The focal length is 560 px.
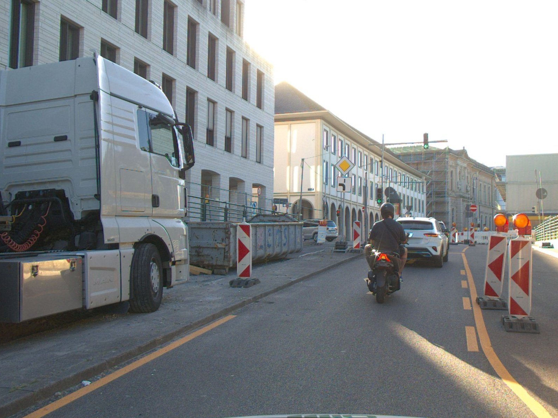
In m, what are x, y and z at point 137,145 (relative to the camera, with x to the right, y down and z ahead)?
(-2.01, -0.86, 8.10)

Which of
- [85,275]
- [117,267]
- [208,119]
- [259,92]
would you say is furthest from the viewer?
[259,92]

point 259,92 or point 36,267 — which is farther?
point 259,92

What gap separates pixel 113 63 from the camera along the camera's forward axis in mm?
7997

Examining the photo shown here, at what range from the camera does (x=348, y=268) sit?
16116 mm

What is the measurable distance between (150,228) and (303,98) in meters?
53.3

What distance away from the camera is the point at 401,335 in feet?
23.3

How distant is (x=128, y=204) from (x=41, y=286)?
1.99 meters

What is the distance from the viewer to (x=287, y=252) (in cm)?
1924

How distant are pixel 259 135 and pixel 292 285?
29061mm

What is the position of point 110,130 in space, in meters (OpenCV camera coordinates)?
(-2.22, -0.99, 7.51)

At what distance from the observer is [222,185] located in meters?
34.1

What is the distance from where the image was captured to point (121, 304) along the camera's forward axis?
25.1ft

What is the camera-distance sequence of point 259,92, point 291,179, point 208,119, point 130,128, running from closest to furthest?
point 130,128
point 208,119
point 259,92
point 291,179

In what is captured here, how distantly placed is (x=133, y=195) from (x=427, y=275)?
29.4 ft

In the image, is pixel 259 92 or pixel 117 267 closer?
pixel 117 267

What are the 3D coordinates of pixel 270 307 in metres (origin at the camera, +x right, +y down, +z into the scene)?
(-0.14, 1.54, 9.26)

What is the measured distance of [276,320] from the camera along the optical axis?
8048mm

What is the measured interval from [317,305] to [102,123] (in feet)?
14.4

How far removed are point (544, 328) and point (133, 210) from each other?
5866 mm

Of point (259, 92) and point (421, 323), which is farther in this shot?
point (259, 92)

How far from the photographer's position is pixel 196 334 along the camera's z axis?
23.4 feet

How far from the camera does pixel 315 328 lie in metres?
7.57
